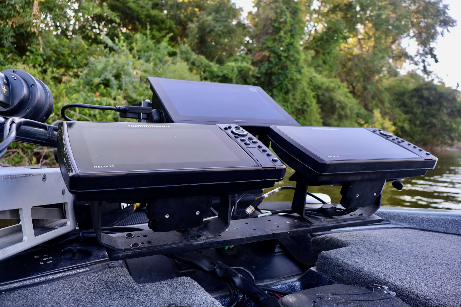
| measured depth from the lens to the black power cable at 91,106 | 83.8 centimetres |
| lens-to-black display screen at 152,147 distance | 62.7 centimetres |
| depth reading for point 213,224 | 72.2 centimetres |
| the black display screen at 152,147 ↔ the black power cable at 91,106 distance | 26.9 centimetres |
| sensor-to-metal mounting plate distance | 71.8 centimetres |
